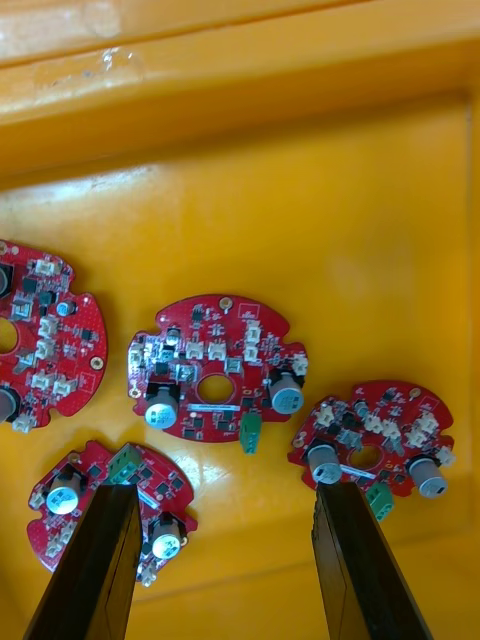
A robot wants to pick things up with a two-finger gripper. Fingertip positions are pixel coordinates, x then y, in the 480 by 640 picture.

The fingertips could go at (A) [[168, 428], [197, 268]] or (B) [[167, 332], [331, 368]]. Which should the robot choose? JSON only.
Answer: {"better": "A", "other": "finger_hits_object"}

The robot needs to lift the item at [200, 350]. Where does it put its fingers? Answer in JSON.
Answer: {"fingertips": [[111, 400], [273, 427]]}

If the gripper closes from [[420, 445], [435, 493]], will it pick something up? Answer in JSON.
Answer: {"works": true}

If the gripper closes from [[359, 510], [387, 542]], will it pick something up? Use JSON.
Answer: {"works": false, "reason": "misses"}

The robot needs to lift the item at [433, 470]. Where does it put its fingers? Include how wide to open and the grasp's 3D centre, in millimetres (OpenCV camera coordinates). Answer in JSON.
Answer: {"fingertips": [[421, 432], [435, 504]], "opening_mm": 61, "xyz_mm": [117, 95, 230]}

